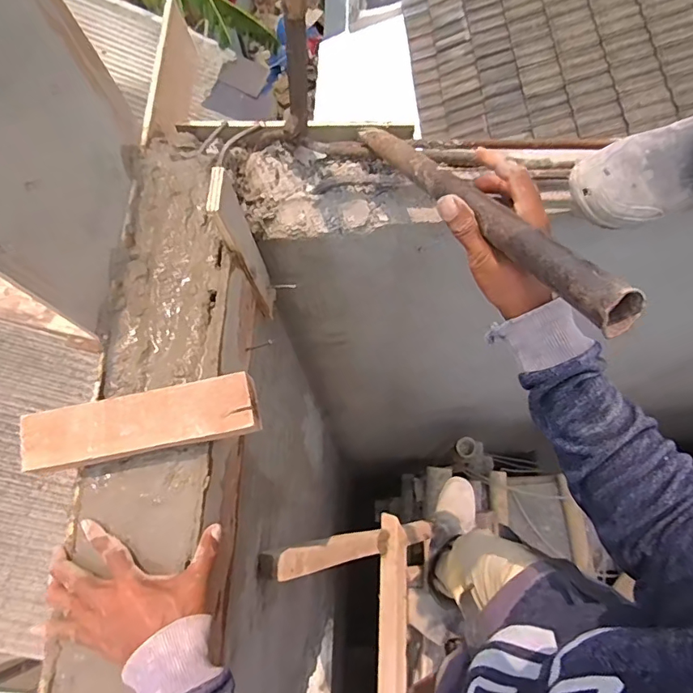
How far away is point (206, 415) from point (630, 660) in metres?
0.375

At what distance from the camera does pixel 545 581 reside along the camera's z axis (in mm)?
568

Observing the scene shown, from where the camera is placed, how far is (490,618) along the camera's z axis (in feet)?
1.970

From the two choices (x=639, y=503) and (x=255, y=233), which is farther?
(x=255, y=233)

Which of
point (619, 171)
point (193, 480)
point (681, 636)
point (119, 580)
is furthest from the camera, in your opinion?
point (619, 171)

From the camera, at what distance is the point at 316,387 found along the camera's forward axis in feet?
4.788

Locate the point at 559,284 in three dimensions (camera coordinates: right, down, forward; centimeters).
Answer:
(14.2, -4.1, 32.0)

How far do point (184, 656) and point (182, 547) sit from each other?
0.320ft

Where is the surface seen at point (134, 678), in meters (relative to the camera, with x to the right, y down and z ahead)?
(-0.176, 0.275, 0.398)

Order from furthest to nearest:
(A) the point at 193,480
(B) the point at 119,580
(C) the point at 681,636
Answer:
(A) the point at 193,480 > (B) the point at 119,580 > (C) the point at 681,636

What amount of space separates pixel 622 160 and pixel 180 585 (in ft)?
2.112

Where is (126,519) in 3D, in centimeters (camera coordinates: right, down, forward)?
(-22.1, 17.4, 48.1)

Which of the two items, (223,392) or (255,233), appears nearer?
(223,392)

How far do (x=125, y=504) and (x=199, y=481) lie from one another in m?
0.077

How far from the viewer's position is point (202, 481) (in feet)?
1.612

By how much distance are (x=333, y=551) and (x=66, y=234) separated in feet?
2.129

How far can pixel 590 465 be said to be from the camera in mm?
391

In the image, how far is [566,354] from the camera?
38.1 cm

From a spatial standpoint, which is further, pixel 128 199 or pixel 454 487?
pixel 454 487

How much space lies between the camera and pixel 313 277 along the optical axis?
0.827 metres

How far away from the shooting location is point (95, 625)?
1.378ft

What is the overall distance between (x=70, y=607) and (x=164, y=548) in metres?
0.090

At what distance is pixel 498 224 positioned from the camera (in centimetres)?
38.0
